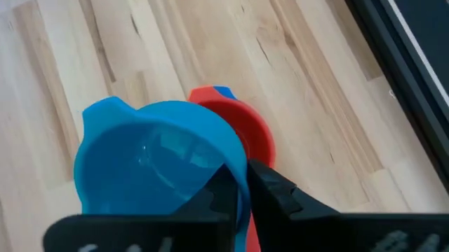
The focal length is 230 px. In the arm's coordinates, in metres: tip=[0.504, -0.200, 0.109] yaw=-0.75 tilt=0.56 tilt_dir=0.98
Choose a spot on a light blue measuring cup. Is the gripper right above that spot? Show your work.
Light blue measuring cup: pixel (158, 164)
Going straight down, the gripper lands at: (244, 169)
Error right in the image: about -0.046 m
Error up in the image: about 0.001 m
Image right, in the arm's axes = (cos(yaw), sin(yaw)) = (cos(-0.75), sin(-0.75)) = (0.732, -0.682)
Image up, in the arm's axes = (-sin(yaw), cos(yaw)) = (0.682, 0.732)
Move = error right * image right + error up * image up = -0.046 * (0.732, -0.682) + 0.001 * (0.682, 0.732) = (-0.033, 0.032) m
New position = tip + move = (0.504, -0.200) + (-0.033, 0.032) = (0.471, -0.168) m
Length of the move = sqrt((-0.033)^2 + 0.032^2) = 0.046 m
Lined up (within 0.02 m)? 0.046 >= 0.02, so no
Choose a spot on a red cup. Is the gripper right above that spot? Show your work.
Red cup: pixel (245, 126)
Going straight down, the gripper lands at: (244, 169)
Error right in the image: about 0.001 m
Error up in the image: about 0.030 m
Image right, in the arm's axes = (cos(yaw), sin(yaw)) = (cos(-0.75), sin(-0.75)) = (0.732, -0.682)
Image up, in the arm's axes = (-sin(yaw), cos(yaw)) = (0.682, 0.732)
Move = error right * image right + error up * image up = 0.001 * (0.732, -0.682) + 0.030 * (0.682, 0.732) = (0.021, 0.021) m
New position = tip + move = (0.504, -0.200) + (0.021, 0.021) = (0.525, -0.179) m
Length of the move = sqrt(0.021^2 + 0.021^2) = 0.030 m
Lined up (within 0.02 m)? 0.030 >= 0.02, so no
